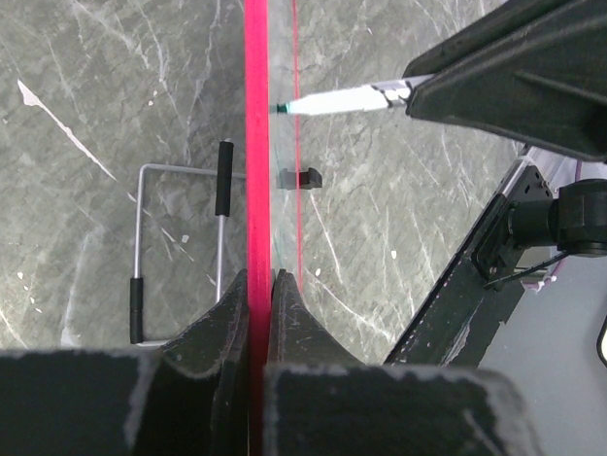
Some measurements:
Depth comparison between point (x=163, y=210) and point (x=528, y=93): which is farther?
point (x=163, y=210)

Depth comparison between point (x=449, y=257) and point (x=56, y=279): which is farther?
point (x=449, y=257)

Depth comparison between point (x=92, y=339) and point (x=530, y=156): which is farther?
point (x=530, y=156)

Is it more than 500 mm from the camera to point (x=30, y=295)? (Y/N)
N.

